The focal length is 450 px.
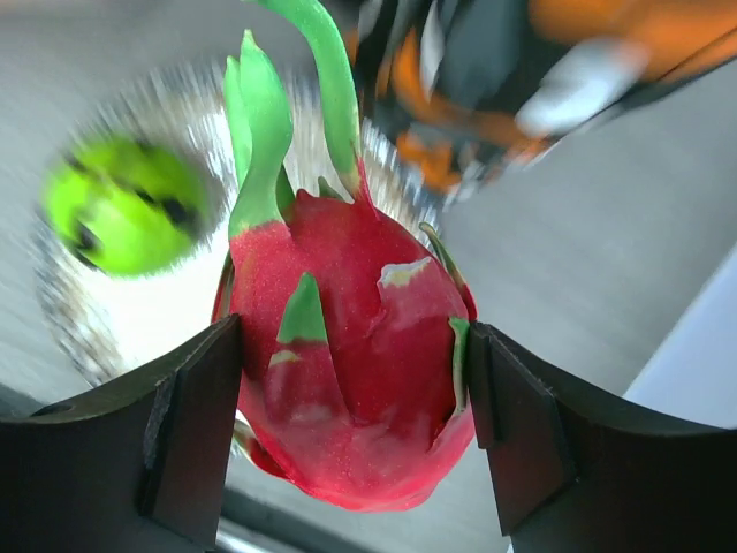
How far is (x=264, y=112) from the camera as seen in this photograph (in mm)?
147

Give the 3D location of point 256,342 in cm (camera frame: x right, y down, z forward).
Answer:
(-3.4, 2.0, 13.3)

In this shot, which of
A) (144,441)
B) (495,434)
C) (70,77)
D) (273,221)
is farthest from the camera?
(70,77)

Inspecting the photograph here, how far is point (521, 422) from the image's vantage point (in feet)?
0.319

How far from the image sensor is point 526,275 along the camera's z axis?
37.4 centimetres

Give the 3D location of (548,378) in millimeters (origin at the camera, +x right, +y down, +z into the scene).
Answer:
(37, 21, 94)

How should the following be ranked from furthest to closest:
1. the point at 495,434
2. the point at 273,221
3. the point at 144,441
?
the point at 273,221
the point at 495,434
the point at 144,441

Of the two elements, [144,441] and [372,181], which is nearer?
[144,441]

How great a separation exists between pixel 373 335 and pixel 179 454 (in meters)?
0.055

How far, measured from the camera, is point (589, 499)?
0.070 m

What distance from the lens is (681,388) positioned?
416mm

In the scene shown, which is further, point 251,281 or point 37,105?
point 37,105

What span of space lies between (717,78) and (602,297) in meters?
0.200

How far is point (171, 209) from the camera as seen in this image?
0.242m

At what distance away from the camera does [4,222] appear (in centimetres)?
30.0

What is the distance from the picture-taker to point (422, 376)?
129 mm

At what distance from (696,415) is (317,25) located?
1.452 feet

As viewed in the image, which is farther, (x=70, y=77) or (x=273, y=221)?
(x=70, y=77)

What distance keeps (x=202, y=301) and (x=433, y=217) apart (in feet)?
0.587

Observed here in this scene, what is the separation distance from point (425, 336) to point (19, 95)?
1.034 feet

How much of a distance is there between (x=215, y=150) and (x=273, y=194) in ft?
0.607

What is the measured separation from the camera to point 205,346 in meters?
0.113

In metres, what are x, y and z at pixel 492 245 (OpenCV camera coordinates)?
(0.098, -0.024, 0.363)
